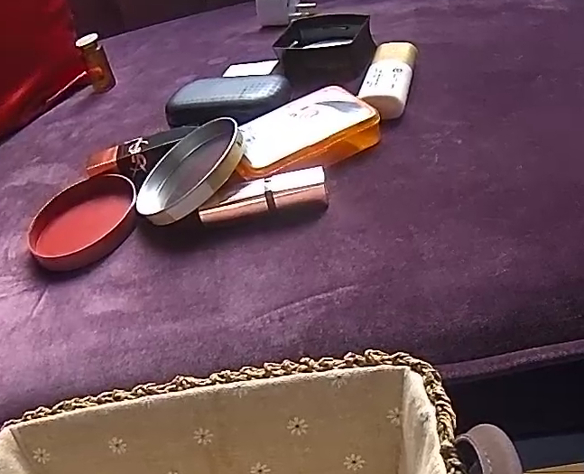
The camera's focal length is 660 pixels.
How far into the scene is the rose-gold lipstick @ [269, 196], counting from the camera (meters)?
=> Maybe 0.366 meters.
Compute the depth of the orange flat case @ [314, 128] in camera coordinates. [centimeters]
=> 39.7 centimeters or so.
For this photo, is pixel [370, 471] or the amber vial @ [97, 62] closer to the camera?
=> Pretty sure it's pixel [370, 471].
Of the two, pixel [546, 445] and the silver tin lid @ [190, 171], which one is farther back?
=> That's the silver tin lid @ [190, 171].
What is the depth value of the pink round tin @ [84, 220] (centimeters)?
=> It's roughly 42.0 centimeters from the lens.
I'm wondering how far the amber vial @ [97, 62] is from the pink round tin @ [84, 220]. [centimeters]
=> My estimate is 20.9 centimeters.
